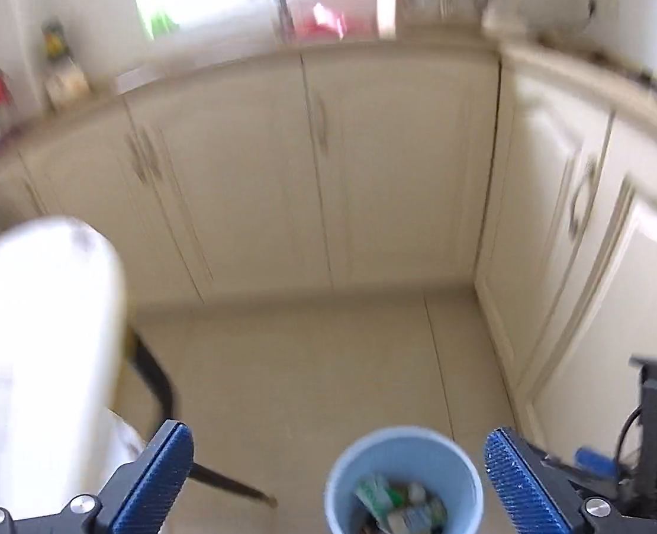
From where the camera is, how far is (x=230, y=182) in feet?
2.851

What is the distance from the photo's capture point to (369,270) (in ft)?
3.397

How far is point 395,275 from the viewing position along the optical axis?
3.421 ft

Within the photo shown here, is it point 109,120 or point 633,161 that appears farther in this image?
point 109,120

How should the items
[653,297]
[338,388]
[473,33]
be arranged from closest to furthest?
[653,297]
[473,33]
[338,388]

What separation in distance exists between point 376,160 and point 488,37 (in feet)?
1.262

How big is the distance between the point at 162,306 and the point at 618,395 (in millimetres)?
1221

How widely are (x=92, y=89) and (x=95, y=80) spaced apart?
0.026 meters

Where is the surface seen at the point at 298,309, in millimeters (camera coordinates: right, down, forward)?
(-89, 125, 1098)

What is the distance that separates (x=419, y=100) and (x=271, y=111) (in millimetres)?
312

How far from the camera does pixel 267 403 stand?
2.840ft

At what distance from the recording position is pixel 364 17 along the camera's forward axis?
0.668 m

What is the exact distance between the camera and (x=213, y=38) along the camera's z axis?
2.341ft

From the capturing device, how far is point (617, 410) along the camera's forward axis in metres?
0.449

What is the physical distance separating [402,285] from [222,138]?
2.030 feet

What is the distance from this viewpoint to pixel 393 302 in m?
1.084

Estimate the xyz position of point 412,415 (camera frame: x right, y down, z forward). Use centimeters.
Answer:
(19.4, 33.6, 80.2)

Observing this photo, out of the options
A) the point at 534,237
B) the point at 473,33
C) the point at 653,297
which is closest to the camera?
the point at 653,297

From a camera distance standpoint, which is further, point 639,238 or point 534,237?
point 534,237

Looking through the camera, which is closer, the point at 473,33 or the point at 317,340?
the point at 473,33

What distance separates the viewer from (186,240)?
976 millimetres

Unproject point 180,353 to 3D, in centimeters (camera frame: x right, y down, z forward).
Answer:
(-43.1, 24.1, 101.4)

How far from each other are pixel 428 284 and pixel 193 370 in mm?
703
